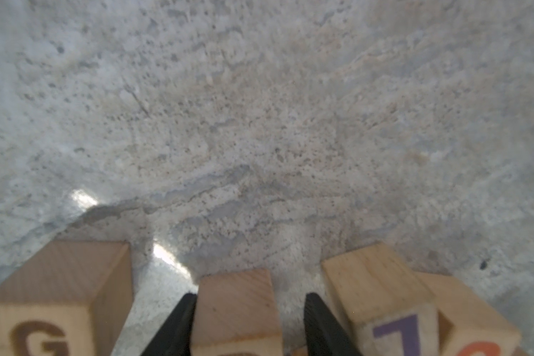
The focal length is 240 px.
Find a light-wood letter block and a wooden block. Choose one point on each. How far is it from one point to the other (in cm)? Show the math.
Light-wood letter block: at (386, 301), depth ≈ 8.0 cm
Wooden block: at (236, 337), depth ≈ 7.5 cm
Difference in the image plane ≈ 5.1 cm
Depth difference = 8.0 − 7.5 = 0.5 cm
Straight-line distance = √(difference in the image plane² + depth difference²) = √(5.1² + 0.5²) = 5.1 cm
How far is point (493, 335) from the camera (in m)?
0.087
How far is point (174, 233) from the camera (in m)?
0.096
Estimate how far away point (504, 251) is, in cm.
11.4
